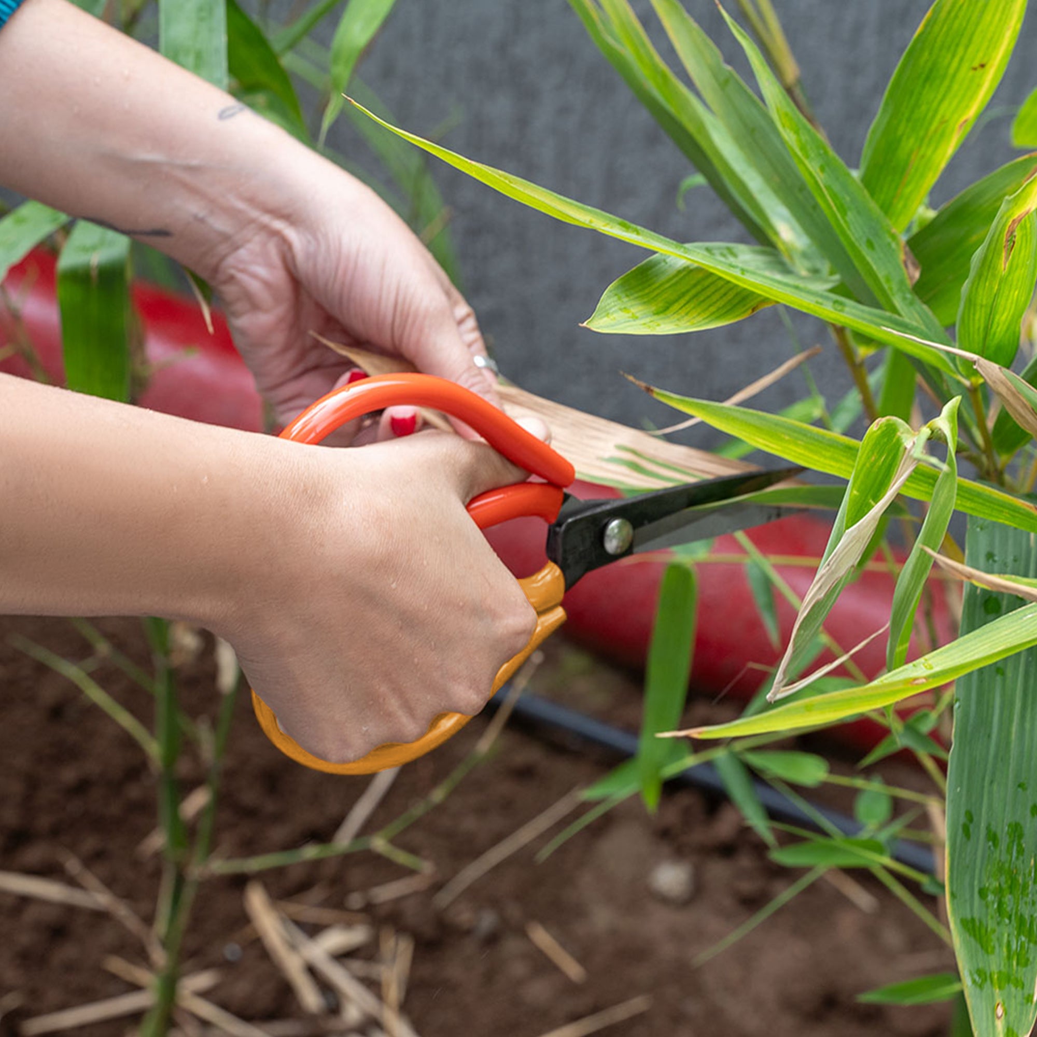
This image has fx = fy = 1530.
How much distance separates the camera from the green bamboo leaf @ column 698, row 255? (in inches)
It's about 14.6 in away.
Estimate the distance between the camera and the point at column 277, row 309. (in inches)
Maybe 20.4 in.
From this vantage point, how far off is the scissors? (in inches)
It's about 17.8 in away.
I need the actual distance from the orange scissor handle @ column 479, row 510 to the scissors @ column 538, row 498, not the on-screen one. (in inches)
Roughly 0.9 in in a straight line.
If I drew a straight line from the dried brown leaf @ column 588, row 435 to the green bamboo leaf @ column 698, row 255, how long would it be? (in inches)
4.8 in
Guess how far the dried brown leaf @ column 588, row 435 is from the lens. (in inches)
19.1 in, roughly.
